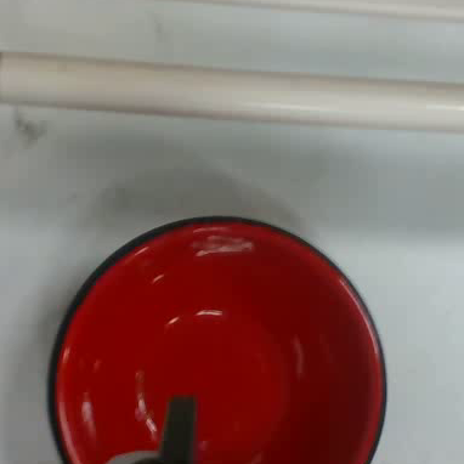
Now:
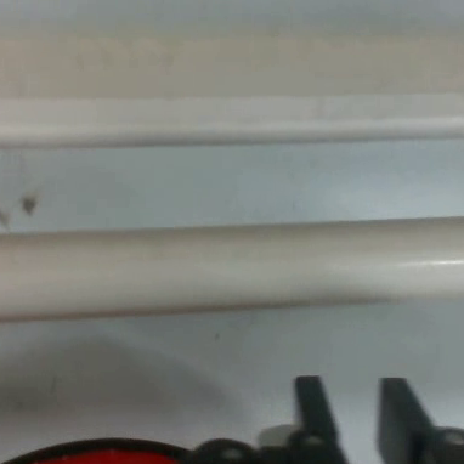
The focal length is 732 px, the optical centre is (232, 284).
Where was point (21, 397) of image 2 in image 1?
[159, 204]
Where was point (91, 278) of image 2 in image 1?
[253, 95]
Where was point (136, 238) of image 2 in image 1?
[279, 76]
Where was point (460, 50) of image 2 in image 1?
out of view
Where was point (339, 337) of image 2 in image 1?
[379, 187]
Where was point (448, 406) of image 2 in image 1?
[450, 242]
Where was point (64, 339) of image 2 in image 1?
[190, 169]
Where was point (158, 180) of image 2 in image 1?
[261, 64]
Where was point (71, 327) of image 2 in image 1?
[194, 161]
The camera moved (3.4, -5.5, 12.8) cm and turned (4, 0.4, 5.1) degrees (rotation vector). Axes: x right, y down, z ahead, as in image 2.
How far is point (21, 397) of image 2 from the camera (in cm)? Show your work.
Match in image 1: (159, 204)
Lens distortion: small
With the camera's turn undone = (159, 204) rotated by (-4, -0.4, -5.1) degrees = (150, 262)
Parallax in y = 262 - 397 = -135 px
Pixels from centre = 262 - 284 = -22 px
Depth = (focal length * move down - pixels from centre * move ahead) / parallax = (732 * (-5.5) - (-22) * 12.8) / (-135) = (-4026 - (-281.6)) / (-135) = -3744.4 / (-135) = 27.7 cm
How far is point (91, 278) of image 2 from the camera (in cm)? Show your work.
Match in image 1: (253, 95)
Lens distortion: small
With the camera's turn undone = (253, 95) rotated by (-4, -0.4, -5.1) degrees = (233, 148)
Parallax in x = 233 - 91 = 142 px
Pixels from centre = 233 - 232 = 1 px
Depth = (focal length * move right - pixels from centre * move ahead) / parallax = (732 * 3.4 - 1 * 12.8) / 142 = (2488.8 - 12.8) / 142 = 2476 / 142 = 17.4 cm
